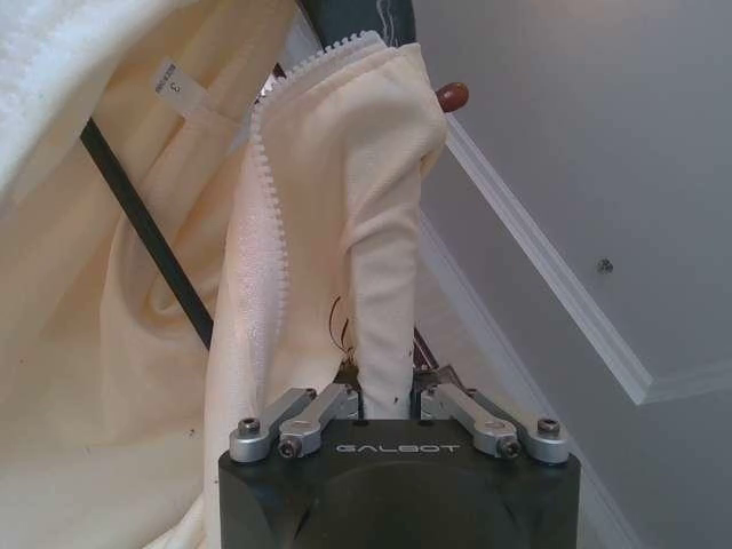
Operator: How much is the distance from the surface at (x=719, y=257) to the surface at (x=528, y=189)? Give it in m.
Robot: 1.10
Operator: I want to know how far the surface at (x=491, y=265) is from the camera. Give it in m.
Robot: 3.29
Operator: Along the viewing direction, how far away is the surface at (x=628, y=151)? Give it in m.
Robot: 2.03
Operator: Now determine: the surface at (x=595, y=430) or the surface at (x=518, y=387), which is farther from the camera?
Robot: surface at (x=518, y=387)
